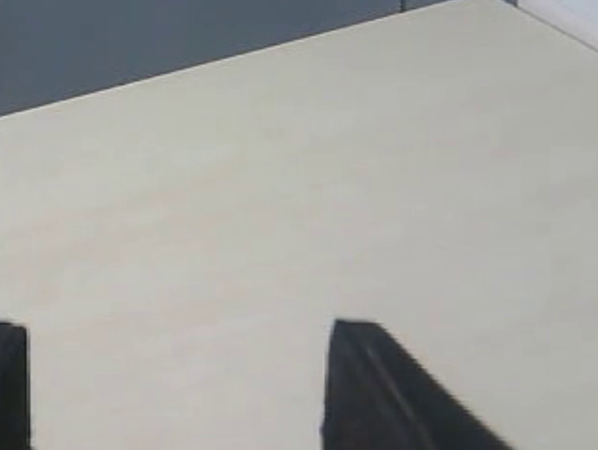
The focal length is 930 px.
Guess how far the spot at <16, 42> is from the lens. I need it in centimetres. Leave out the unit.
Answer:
92
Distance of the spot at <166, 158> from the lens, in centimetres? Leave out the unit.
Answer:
58
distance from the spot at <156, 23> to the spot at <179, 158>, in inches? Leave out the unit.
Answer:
17
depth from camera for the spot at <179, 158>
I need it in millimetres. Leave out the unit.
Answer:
574
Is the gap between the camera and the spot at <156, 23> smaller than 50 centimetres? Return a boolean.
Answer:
False
